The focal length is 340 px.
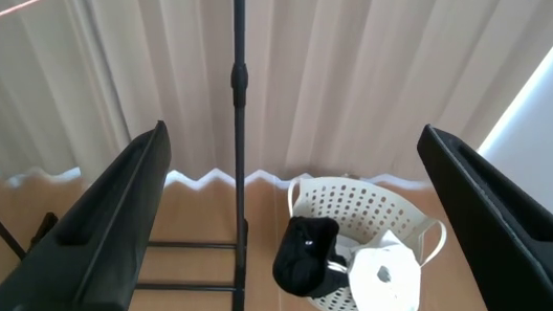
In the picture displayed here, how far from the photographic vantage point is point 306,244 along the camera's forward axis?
966 millimetres

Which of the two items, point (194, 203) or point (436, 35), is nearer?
point (436, 35)

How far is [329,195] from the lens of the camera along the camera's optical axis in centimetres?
122.5

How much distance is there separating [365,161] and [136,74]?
3.257 feet

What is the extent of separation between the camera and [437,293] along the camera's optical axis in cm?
126.5

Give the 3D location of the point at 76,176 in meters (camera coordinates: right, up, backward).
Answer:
(-0.882, -0.092, -1.487)

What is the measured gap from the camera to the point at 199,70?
116.4 cm

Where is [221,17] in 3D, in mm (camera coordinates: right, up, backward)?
(-163, 412, -1008)

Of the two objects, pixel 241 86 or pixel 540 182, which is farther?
pixel 540 182

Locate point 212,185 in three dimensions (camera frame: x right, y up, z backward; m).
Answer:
(-0.288, -0.136, -1.529)

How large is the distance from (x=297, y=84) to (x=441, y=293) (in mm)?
933

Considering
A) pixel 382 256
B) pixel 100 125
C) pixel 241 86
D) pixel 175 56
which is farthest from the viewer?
pixel 100 125

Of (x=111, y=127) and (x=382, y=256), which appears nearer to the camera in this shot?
(x=382, y=256)

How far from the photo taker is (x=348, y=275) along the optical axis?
91.0cm

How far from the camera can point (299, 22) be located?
1035mm

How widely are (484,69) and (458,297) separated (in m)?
0.83

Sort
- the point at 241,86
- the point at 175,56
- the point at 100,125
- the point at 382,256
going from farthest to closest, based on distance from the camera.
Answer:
1. the point at 100,125
2. the point at 175,56
3. the point at 382,256
4. the point at 241,86

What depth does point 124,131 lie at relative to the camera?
4.060ft

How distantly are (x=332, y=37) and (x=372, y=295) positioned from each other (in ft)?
2.52

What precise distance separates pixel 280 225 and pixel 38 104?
1.01m

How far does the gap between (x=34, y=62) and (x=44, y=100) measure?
0.16 metres

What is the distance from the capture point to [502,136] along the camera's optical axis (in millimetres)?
1331

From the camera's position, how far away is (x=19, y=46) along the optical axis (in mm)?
1028
